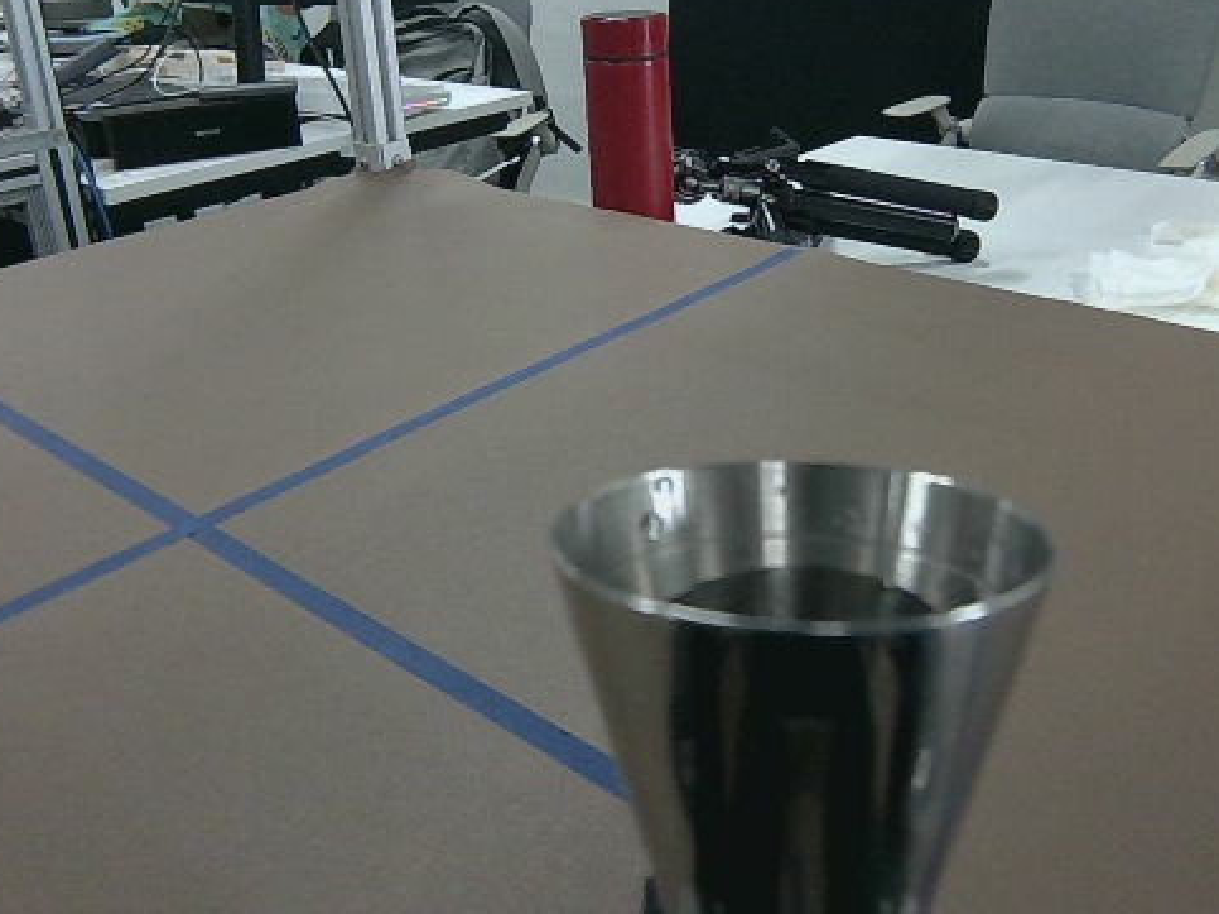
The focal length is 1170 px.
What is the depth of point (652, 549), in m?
0.203
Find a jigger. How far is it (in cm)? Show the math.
Pixel: (803, 635)
Opposite edges: (596, 686), (1008, 686)
Size in pixels = 1008 - 596 = 412 px
True size ≈ 6.2 cm
Depth = focal length * true size / size in pixels = 1170 * 6.2 / 412 = 17.6 cm
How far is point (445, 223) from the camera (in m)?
0.795
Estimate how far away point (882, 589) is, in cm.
20.4
